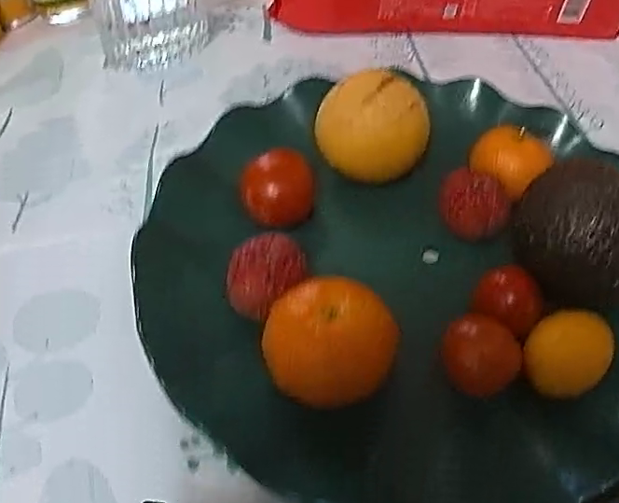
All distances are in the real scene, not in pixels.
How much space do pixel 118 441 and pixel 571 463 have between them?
0.544 ft

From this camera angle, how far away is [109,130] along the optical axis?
12.86 inches

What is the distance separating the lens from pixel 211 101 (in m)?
0.340

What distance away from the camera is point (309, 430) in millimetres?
190

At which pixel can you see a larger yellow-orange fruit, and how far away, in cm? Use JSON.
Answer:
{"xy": [373, 126], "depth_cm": 24.6}

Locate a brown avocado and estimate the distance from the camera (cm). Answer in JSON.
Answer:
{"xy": [590, 238], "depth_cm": 19.6}

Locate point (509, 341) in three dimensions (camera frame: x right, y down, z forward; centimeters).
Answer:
(7.1, 3.1, 19.3)

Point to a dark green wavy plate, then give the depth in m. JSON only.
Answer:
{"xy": [418, 443], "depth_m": 0.189}

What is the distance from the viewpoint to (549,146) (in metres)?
0.279

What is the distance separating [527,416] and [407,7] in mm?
293

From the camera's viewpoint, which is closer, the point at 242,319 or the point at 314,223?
the point at 242,319

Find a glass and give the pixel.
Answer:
[143,5]

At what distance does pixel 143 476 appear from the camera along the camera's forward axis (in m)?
0.191

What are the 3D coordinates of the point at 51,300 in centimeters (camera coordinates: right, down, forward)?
(-11.9, 1.8, 24.5)

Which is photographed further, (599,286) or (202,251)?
(202,251)

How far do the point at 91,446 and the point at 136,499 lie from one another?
29mm

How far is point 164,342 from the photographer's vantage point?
20.0 centimetres

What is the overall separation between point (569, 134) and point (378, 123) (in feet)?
0.361

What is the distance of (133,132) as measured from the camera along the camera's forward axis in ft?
1.060

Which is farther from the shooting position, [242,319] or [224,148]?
[224,148]

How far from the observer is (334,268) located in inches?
9.59
